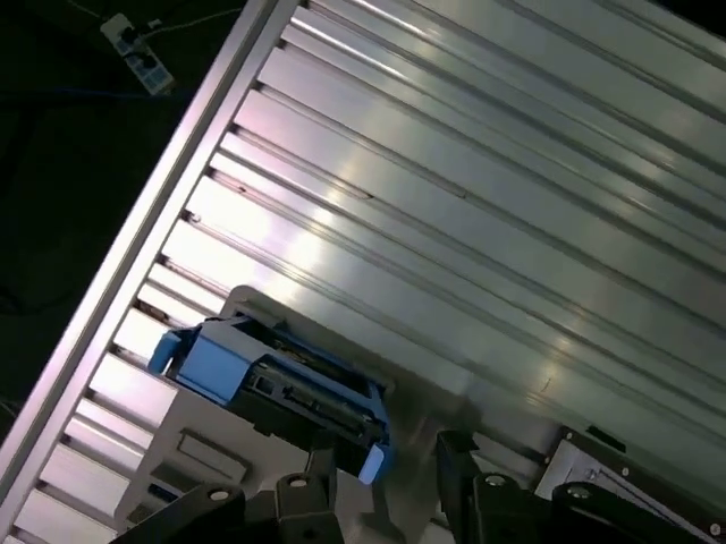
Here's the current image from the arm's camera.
What's the camera depth reading for the point at [535, 385]?
A: 36 cm B: 116 cm C: 65 cm
A: 36 cm
Between the point at [564, 120] and the point at [267, 365], which is further from where the shot was taken?
A: the point at [564, 120] B: the point at [267, 365]
A: the point at [564, 120]
Is the point at [202, 119] at less than 20 cm from the camera?
A: No B: Yes
A: No
Which is closer to where the photo was taken from, the point at [390, 309] or the point at [26, 197]?
A: the point at [390, 309] B: the point at [26, 197]
A: the point at [390, 309]
